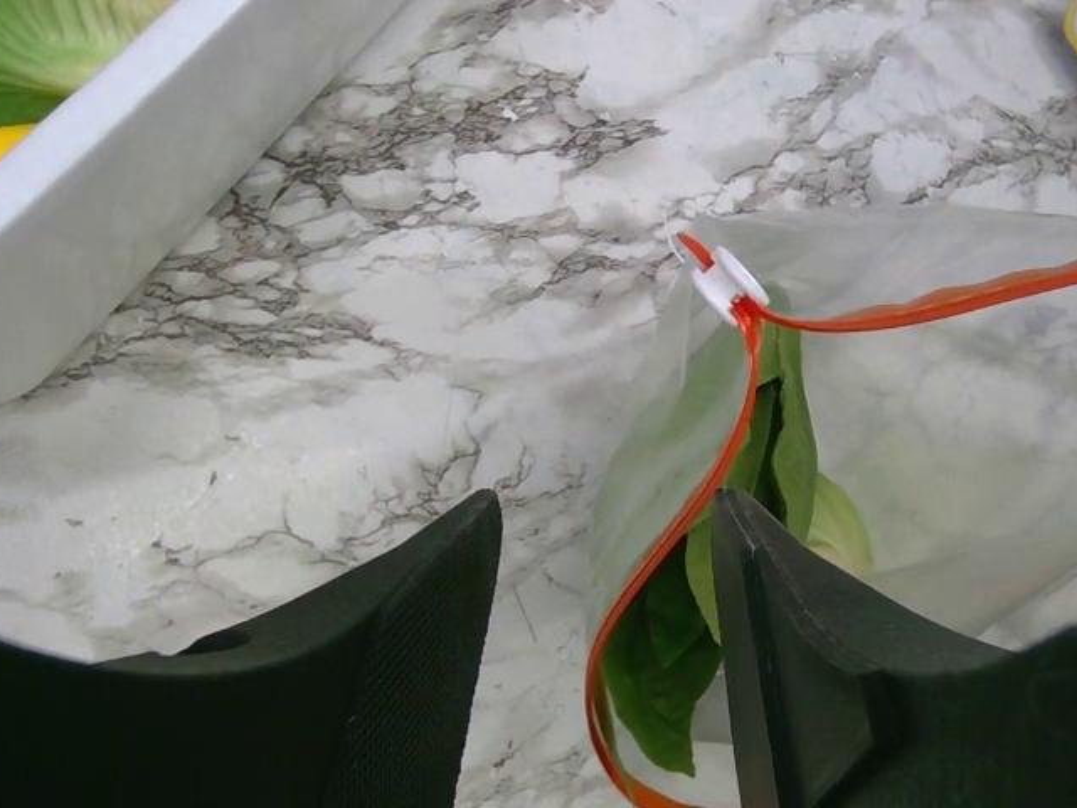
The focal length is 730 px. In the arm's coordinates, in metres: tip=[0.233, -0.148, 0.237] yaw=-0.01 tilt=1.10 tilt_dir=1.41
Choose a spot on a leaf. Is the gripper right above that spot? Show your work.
Leaf: pixel (12, 51)
Spot straight below the gripper: (487, 536)
Offset right in the picture ≈ -0.181 m
Offset up in the picture ≈ 0.164 m
Picture right, in the arm's axes = (cos(yaw), sin(yaw)) = (cos(-0.01), sin(-0.01)) = (1.000, -0.010)
Picture up, in the arm's axes = (-sin(yaw), cos(yaw)) = (0.010, 1.000)
Move = offset right * picture right + offset up * picture up = -0.181 * (1.000, -0.010) + 0.164 * (0.010, 1.000) = (-0.179, 0.166) m
Goal = tip + move = (0.233, -0.148) + (-0.179, 0.166) = (0.054, 0.018) m
Length of the move = sqrt((-0.179)^2 + 0.166^2) = 0.244 m
Lined up (within 0.02 m)? 0.244 >= 0.02, so no
